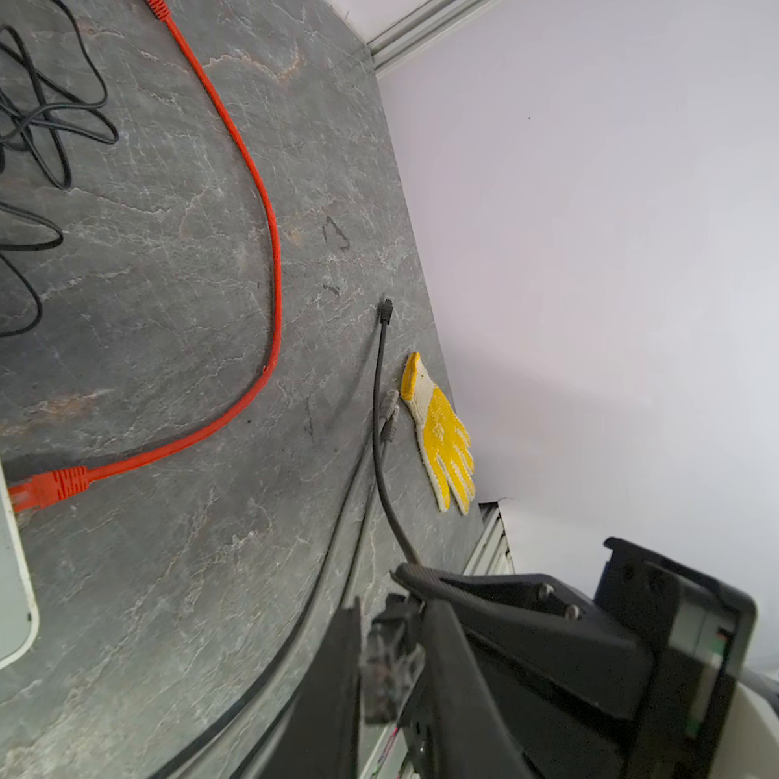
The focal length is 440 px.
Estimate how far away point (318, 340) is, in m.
0.397
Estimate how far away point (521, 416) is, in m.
0.717
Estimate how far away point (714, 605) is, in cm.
13.6
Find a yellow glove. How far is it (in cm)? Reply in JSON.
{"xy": [438, 428], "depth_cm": 57.5}
